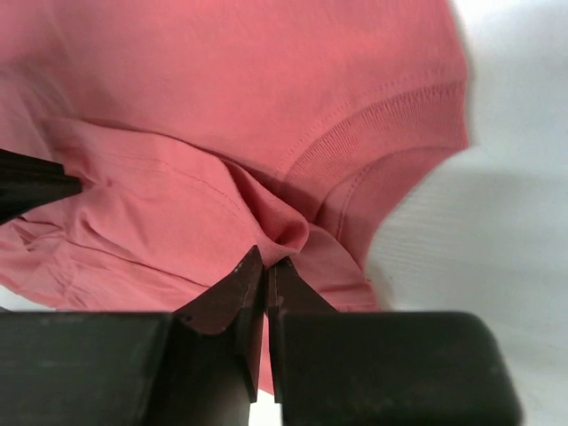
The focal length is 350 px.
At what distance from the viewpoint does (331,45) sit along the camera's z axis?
0.115 meters

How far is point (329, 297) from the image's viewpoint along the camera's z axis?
0.163 metres

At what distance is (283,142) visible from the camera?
0.463 ft

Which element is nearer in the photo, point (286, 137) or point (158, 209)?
point (286, 137)

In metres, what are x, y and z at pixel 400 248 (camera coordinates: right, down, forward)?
(0.050, 0.013, 0.148)

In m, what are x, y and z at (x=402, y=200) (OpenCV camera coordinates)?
(0.046, -0.007, 0.136)

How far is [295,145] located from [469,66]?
0.064m

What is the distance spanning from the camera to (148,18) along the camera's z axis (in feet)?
0.471

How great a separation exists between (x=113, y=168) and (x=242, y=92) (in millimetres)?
100

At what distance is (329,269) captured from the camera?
0.506 ft

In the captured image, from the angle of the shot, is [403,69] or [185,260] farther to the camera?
[185,260]

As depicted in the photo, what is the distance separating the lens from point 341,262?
152 mm

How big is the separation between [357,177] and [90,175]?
164mm

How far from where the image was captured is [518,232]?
0.119 m

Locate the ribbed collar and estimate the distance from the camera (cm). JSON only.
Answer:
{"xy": [382, 133], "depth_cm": 12.1}

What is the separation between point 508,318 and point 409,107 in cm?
9.6

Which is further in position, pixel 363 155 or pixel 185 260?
pixel 185 260

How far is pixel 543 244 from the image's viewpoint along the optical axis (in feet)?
0.384
